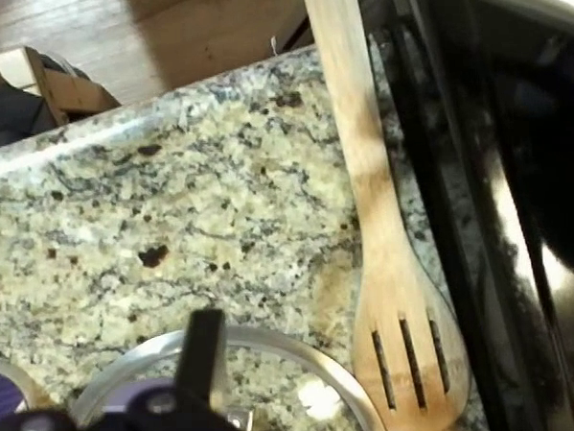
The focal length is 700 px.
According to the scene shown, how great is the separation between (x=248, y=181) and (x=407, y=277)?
0.09 metres

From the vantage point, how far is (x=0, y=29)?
1.17m

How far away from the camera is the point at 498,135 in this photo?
28.7 centimetres

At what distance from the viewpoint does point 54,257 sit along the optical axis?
1.117 ft

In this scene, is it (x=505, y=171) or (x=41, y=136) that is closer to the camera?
(x=505, y=171)

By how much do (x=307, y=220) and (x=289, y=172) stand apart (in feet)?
0.08

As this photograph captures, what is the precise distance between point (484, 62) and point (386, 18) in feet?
0.22

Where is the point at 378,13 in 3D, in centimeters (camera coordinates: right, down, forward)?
(4.3, -9.4, 34.0)

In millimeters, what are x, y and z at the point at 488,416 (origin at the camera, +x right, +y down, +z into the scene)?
(105, 105, 360)

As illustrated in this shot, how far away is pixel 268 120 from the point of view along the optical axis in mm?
339

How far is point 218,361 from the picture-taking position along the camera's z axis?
0.442ft

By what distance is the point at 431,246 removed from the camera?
1.159ft

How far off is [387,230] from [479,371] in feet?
0.29

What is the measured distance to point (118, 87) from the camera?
46.62 inches

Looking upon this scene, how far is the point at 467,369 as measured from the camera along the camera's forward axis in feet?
1.15

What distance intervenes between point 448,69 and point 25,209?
0.670 feet

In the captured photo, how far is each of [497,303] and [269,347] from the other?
111mm

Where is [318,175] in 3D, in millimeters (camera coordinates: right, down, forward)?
(15, -19, 343)

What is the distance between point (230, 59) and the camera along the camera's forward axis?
118.1 centimetres

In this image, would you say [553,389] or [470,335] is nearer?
[553,389]

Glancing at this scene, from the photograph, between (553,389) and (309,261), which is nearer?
(553,389)
